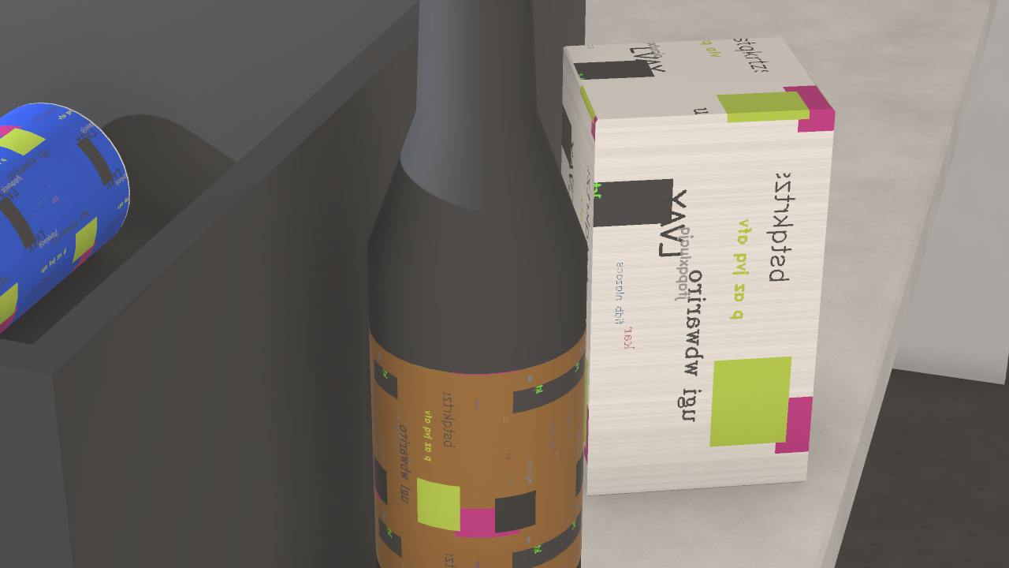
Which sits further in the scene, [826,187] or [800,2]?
[800,2]

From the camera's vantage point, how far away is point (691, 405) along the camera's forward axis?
2.271ft

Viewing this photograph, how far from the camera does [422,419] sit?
1.824ft

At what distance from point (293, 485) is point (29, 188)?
0.862 ft

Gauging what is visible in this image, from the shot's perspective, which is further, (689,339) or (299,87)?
(299,87)

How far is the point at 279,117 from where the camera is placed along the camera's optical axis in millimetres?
847

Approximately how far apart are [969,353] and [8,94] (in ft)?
5.030

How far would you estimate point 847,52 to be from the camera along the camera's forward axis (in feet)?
3.576

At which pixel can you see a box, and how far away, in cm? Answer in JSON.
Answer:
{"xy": [698, 259], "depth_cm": 66.8}

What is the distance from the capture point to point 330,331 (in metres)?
0.584

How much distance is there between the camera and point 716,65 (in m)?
0.684

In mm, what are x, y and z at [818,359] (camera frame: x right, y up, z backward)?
(120, -29, -791)

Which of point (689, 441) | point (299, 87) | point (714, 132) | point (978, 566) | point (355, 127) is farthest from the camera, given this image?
point (978, 566)

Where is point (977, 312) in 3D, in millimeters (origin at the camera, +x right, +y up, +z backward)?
(505, -30, -2209)

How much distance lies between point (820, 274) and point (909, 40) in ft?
1.519

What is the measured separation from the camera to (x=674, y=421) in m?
0.694

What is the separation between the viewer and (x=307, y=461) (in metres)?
0.581

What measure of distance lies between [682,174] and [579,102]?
0.044 metres
